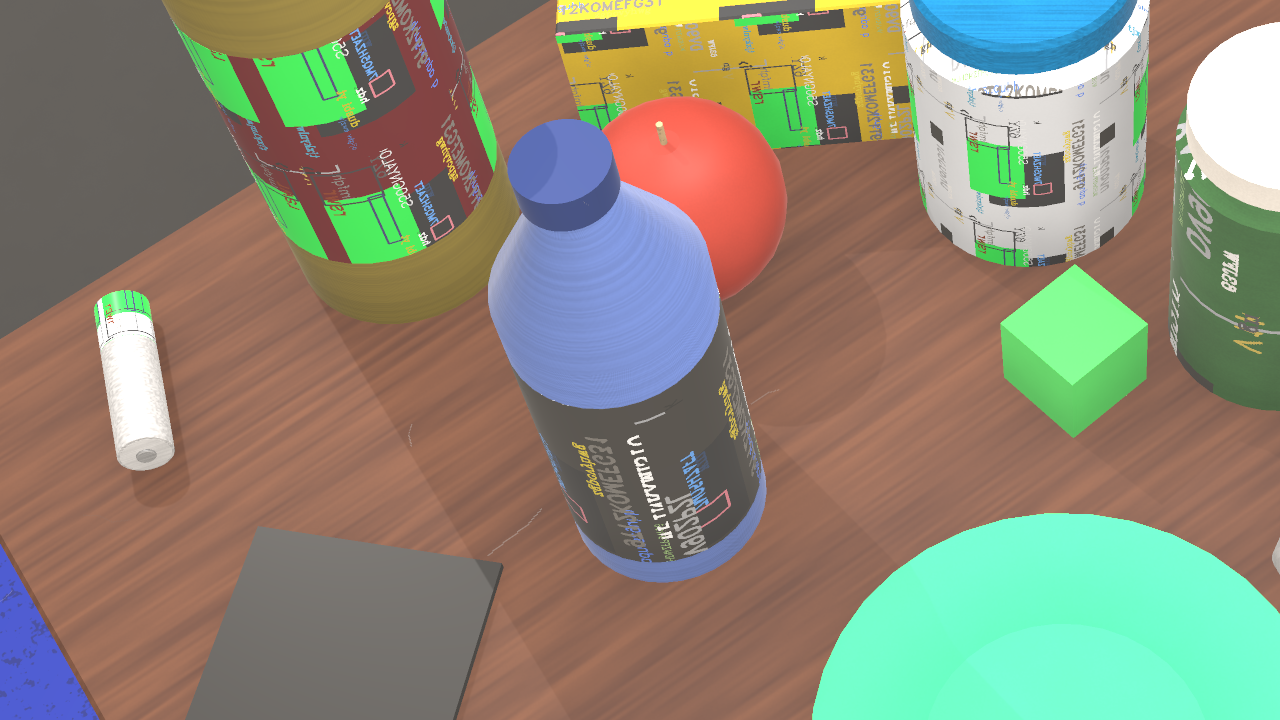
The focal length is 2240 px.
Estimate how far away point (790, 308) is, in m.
0.818
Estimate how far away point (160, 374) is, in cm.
83.8
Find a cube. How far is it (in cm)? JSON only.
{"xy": [1074, 350], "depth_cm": 74.8}
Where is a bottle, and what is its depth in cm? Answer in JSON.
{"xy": [625, 361], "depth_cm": 65.4}
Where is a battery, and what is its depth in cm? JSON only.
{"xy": [133, 381], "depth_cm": 82.6}
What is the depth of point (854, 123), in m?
0.844
